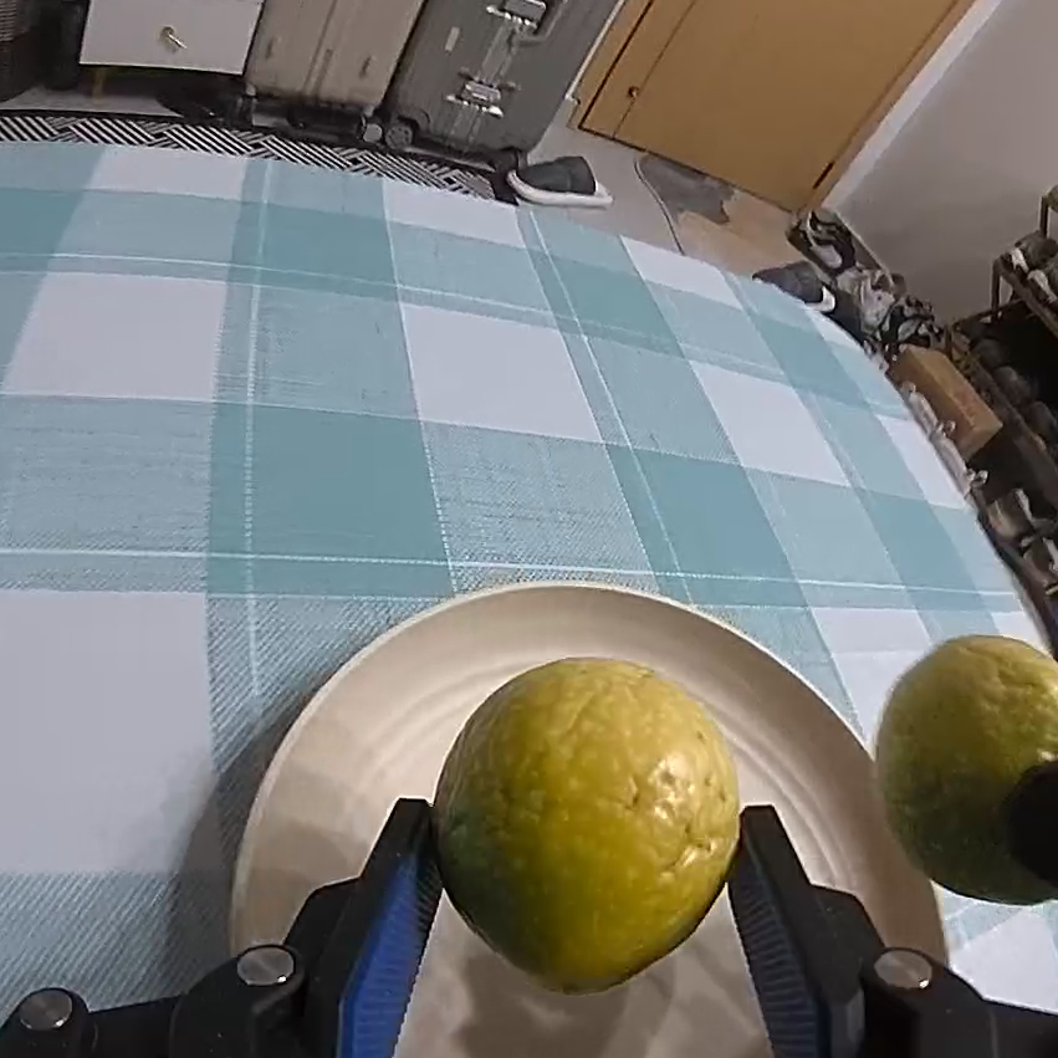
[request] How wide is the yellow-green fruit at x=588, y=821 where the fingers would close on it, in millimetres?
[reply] 49 millimetres
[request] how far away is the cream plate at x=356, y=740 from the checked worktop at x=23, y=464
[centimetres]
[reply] 13.6 centimetres
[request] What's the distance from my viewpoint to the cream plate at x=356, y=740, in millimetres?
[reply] 172 millimetres
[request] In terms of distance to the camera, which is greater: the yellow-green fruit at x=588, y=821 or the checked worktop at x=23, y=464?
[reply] The checked worktop
